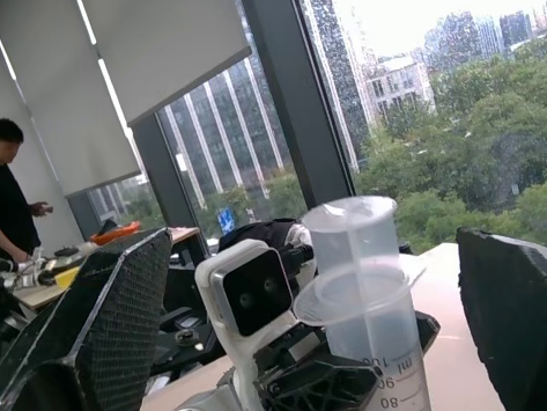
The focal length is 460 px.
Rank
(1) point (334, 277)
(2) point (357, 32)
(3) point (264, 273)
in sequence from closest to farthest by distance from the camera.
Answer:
(1) point (334, 277) → (3) point (264, 273) → (2) point (357, 32)

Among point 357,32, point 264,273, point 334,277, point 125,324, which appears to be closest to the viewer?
point 125,324

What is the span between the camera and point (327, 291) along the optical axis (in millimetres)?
199

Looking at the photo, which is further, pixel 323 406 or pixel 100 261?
pixel 323 406

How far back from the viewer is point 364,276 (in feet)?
0.628

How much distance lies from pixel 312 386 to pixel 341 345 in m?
0.023

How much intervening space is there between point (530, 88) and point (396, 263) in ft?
3.984

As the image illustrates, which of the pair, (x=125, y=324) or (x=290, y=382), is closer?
(x=125, y=324)

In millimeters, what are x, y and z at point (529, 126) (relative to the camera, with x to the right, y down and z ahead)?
(674, -207, 1226)

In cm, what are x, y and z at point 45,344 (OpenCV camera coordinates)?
(-3.1, 1.9, 6.1)

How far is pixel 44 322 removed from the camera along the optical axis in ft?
0.215

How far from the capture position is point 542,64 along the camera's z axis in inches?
45.64

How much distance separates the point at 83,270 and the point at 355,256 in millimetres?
135

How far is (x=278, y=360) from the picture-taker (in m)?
0.241

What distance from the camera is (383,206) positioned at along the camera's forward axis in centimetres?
19.8

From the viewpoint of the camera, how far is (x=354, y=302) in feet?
0.627

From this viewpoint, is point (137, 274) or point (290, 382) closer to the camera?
point (137, 274)

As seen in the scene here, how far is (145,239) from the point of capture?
0.290 feet

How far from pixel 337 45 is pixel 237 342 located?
4.484ft

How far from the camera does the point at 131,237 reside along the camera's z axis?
0.089 m

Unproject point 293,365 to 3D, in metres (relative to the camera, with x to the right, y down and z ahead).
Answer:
(0.010, 0.081, 0.231)

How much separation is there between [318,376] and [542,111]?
1.238 metres

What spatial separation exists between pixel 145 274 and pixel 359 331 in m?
0.133
